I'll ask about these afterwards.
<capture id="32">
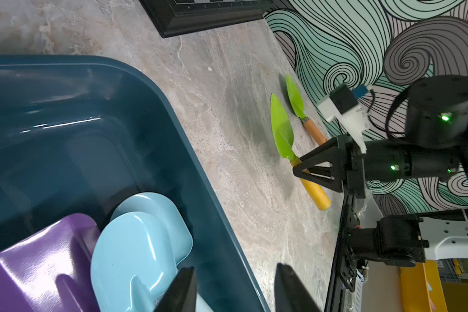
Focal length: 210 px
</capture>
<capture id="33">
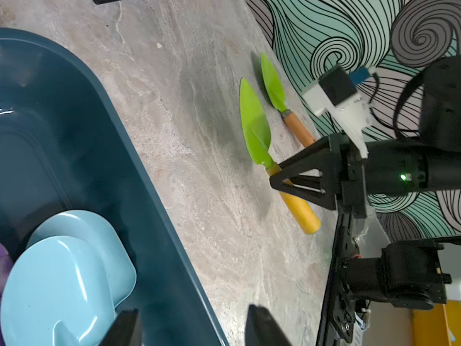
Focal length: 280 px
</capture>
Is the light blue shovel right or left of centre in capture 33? Left
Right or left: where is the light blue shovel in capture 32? Left
